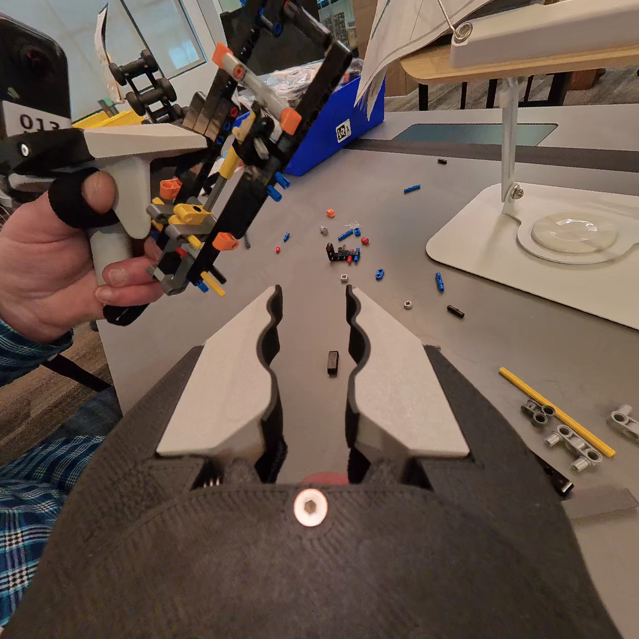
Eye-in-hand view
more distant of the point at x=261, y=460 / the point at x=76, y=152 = the point at x=261, y=460
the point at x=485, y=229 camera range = 32 cm
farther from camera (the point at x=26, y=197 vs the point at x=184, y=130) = the point at x=26, y=197
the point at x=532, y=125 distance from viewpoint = 44 cm
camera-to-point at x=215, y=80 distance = 14 cm
